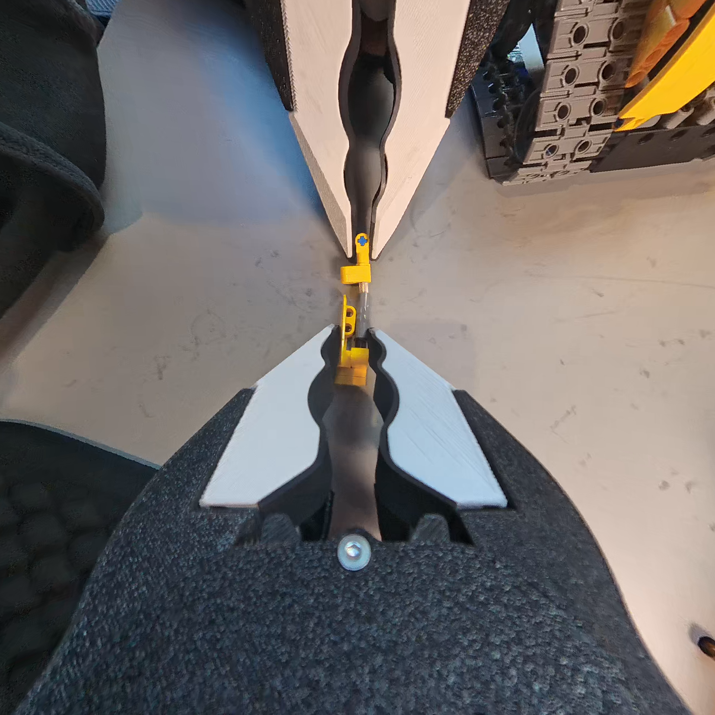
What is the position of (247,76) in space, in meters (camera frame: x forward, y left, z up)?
(0.186, 0.069, 0.174)

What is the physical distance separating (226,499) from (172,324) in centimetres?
12.6

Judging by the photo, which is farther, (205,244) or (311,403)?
(205,244)

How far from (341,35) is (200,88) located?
0.132m

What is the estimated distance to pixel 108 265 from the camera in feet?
0.535

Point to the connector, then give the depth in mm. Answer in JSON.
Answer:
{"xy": [356, 272], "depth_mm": 152}

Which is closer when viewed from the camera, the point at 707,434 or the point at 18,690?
the point at 18,690

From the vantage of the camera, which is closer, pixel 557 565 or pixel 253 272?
pixel 557 565

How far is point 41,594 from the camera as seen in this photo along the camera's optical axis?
0.380 ft

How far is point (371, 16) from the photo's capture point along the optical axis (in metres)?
0.128

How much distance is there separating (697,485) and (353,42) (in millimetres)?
245

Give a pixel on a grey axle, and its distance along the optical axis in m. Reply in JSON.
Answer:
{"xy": [364, 311], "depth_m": 0.153}

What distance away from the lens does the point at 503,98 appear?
0.568 ft

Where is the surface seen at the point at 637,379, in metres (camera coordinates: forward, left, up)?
(0.154, -0.144, -0.011)

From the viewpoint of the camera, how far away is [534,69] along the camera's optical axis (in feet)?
0.612

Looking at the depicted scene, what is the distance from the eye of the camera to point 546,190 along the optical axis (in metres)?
0.174

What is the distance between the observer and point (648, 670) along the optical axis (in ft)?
0.139

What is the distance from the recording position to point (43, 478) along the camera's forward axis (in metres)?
0.125

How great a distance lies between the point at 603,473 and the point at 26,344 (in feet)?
0.973
